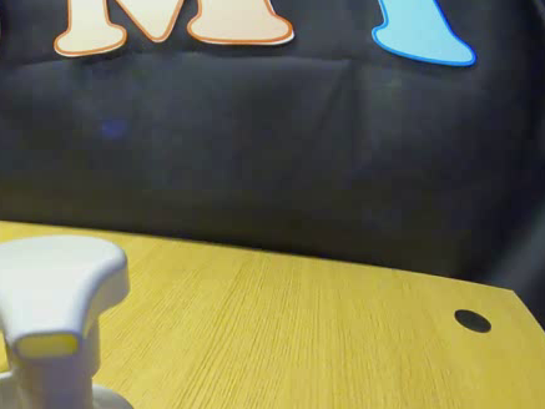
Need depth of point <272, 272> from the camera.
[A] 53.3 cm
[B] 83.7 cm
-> [A] 53.3 cm
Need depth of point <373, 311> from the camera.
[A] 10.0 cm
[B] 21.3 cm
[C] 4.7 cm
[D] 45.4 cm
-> [D] 45.4 cm
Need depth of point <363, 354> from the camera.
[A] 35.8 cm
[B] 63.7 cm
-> [A] 35.8 cm
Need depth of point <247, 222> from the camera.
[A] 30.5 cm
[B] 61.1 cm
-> [B] 61.1 cm
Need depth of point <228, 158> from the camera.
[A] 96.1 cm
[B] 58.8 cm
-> [B] 58.8 cm
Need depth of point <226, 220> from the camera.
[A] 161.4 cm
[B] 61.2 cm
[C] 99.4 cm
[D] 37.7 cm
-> [B] 61.2 cm
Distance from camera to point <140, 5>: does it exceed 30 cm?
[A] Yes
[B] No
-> [A] Yes
